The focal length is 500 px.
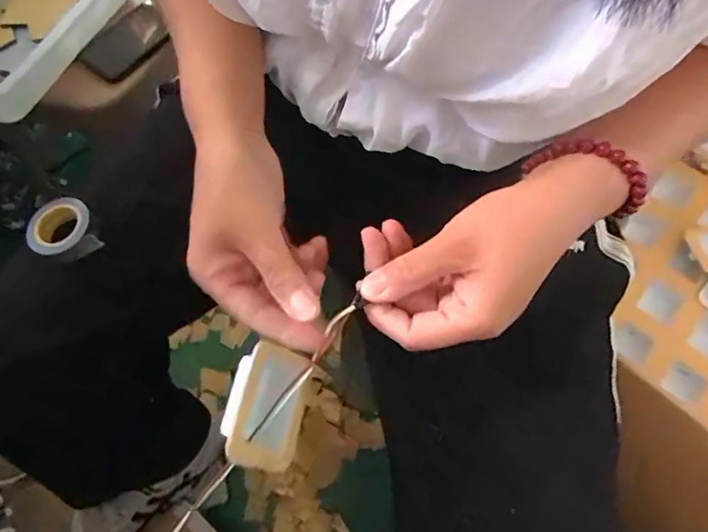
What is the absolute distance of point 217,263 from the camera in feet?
0.908

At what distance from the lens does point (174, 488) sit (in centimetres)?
69.0

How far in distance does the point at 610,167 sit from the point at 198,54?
0.246m

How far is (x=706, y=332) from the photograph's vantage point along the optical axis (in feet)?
2.379

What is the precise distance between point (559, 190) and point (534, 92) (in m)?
0.056

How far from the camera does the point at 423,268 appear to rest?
0.276 meters

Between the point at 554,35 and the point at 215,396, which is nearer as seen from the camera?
the point at 554,35

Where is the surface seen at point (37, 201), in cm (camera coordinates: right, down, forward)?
(-66.6, -13.2, 94.2)

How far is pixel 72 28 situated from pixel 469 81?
1.675 ft

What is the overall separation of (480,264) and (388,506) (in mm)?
702

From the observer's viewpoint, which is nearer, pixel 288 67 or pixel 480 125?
pixel 480 125

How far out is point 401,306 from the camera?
29.3 cm

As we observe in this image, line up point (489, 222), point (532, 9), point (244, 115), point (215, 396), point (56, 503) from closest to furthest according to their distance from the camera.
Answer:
point (532, 9), point (489, 222), point (244, 115), point (56, 503), point (215, 396)

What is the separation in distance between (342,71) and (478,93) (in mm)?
105

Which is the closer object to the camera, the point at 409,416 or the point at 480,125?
the point at 480,125

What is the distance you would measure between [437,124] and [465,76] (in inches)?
2.44

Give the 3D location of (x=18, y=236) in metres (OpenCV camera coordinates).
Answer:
(-0.704, -0.059, 0.944)

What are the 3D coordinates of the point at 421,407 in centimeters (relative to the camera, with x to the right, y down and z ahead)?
(9.3, 20.5, 79.1)

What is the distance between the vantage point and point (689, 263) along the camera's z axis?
761 millimetres

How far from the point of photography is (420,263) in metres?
0.278

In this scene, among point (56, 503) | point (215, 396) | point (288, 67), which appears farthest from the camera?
point (215, 396)

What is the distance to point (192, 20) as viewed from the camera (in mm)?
293

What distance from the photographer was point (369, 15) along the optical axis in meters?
0.244
